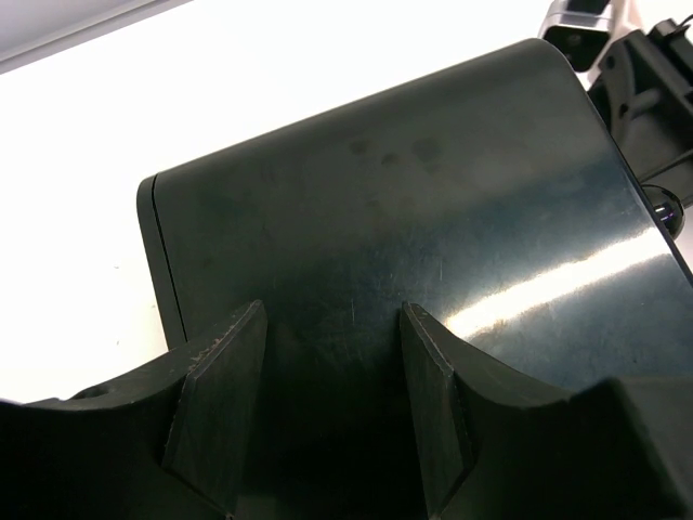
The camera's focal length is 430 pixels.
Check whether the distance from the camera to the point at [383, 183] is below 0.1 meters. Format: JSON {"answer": false}
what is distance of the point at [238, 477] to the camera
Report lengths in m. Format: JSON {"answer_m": 0.118}
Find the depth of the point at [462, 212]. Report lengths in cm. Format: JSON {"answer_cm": 15.7}
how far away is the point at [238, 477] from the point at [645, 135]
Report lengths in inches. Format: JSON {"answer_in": 10.1}
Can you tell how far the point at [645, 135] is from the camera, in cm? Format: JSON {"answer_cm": 22.9}
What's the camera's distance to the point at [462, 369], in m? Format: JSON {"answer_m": 0.086}
